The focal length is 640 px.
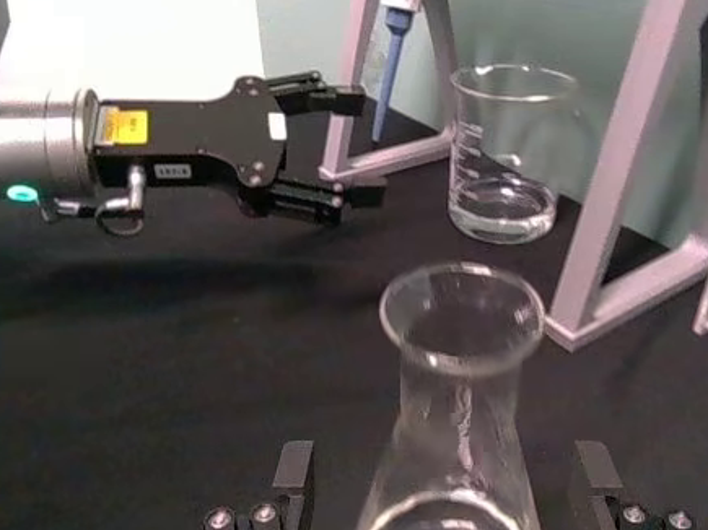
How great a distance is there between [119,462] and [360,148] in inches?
15.98

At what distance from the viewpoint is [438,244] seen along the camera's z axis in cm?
48.9

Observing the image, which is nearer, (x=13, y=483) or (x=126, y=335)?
(x=13, y=483)

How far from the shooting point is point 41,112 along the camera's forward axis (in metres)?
0.322

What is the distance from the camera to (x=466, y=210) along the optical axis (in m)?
0.490

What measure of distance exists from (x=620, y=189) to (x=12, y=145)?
0.307 meters

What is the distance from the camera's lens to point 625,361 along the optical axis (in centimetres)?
36.6

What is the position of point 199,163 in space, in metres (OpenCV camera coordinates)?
(-0.079, -0.053, 0.340)

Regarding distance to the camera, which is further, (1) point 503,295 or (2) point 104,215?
(2) point 104,215

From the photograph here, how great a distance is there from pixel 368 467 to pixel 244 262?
0.211m

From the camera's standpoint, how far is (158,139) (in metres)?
0.337

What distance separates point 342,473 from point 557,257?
0.813 ft

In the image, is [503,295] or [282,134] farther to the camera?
[282,134]

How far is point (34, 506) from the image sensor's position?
304 mm

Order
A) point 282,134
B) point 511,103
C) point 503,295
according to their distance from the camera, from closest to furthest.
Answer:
point 503,295 → point 282,134 → point 511,103

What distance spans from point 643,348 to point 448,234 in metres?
0.178

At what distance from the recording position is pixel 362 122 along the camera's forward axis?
693mm

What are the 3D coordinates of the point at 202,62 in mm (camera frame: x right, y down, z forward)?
(-236, -319, 1029)

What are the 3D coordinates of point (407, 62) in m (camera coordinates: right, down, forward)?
(0.061, -0.226, 0.707)

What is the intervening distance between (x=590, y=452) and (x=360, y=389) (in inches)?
8.42

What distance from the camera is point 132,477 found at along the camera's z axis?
0.315 metres

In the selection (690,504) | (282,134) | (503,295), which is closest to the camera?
(503,295)

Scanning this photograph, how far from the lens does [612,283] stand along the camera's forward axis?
41.1cm
